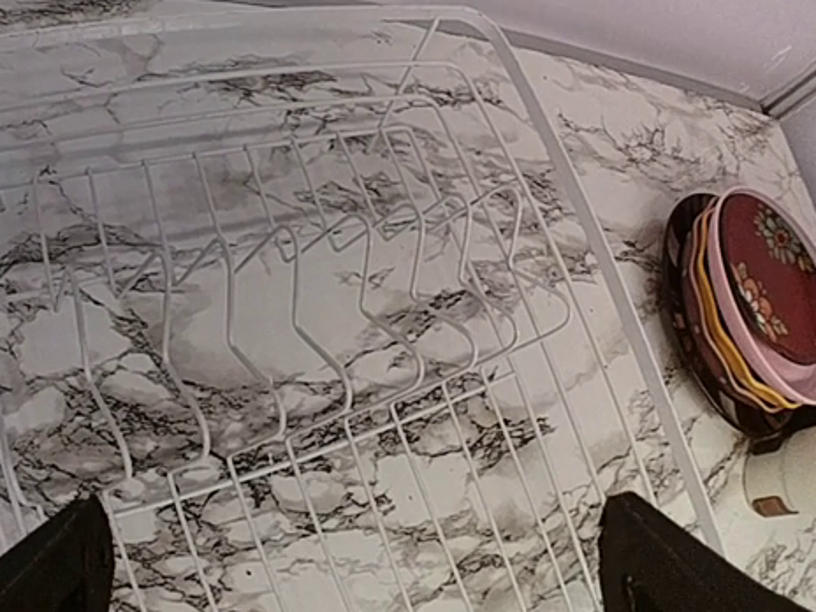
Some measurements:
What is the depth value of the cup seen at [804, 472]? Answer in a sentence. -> The cup seen at [804, 472] is at a depth of 33.5 centimeters.
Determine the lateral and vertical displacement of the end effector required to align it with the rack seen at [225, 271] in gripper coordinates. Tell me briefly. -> Move 7.0 centimeters left and 6.5 centimeters down.
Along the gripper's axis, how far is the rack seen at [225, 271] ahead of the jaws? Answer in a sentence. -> Counting only the direction the gripper points, the rack is ahead of the jaw tips by 22.2 centimeters.
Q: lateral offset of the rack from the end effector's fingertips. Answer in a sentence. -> I need to move sideways to line up with the rack, and the move is 7.0 centimeters left.
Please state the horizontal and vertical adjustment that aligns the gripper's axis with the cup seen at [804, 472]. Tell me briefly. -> Shift 34.7 centimeters right and 21.8 centimeters down.
